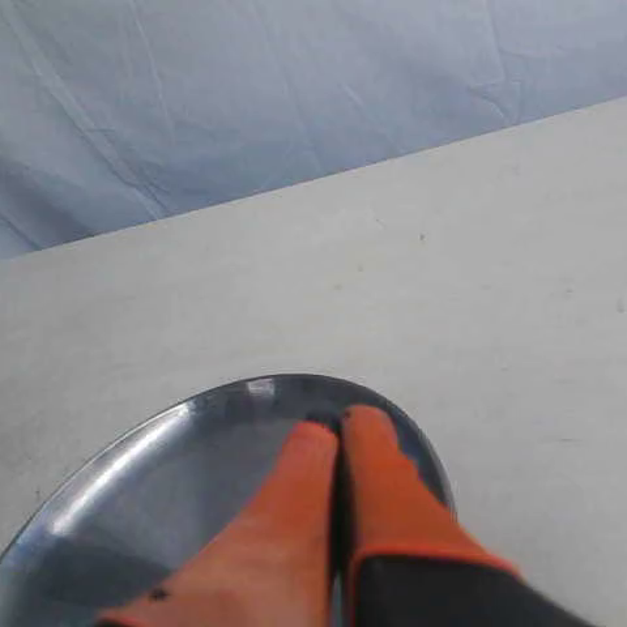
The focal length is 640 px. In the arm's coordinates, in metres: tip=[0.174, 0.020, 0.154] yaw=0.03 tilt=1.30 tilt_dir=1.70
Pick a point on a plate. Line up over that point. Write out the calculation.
Plate: pixel (123, 483)
Going straight down, the gripper lands: below the picture
Offset right in the picture ≈ -0.206 m
Offset up in the picture ≈ 0.174 m
Picture right, in the arm's axes = (cos(yaw), sin(yaw)) = (cos(0.03), sin(0.03)) = (1.000, 0.030)
Picture up, in the arm's axes = (-sin(yaw), cos(yaw)) = (-0.030, 1.000)
Move = offset right · picture right + offset up · picture up = -0.206 · (1.000, 0.030) + 0.174 · (-0.030, 1.000) = (-0.211, 0.168) m
New position = tip + move = (0.174, 0.020) + (-0.211, 0.168) = (-0.037, 0.188) m
Length of the move = √((-0.211)² + 0.168²) = 0.270 m
Lined up before the move (within 0.02 m)? 0.270 ≥ 0.02, so no
